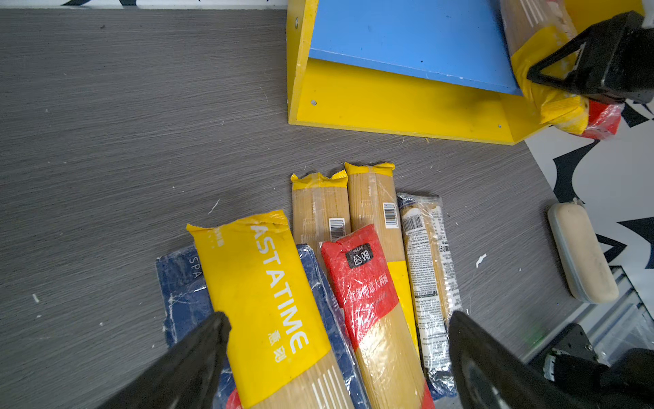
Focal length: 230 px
The gripper's remaining advance to be level with the yellow-ended bag at x=280, y=355 is five centimetres.
Seen from the wrist camera, the yellow-ended bag at x=280, y=355 is offset from the fingertips by four centimetres to the left.
